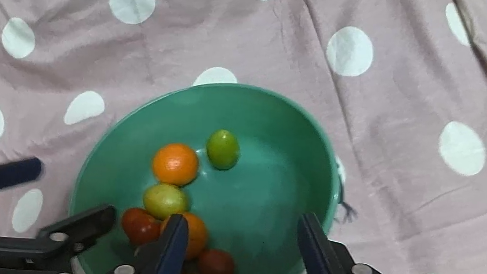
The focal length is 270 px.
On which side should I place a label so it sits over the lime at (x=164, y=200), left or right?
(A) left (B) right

(A) left

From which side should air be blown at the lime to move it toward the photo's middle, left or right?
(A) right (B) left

(B) left

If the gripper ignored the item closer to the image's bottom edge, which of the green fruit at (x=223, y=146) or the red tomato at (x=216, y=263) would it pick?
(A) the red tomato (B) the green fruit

(B) the green fruit

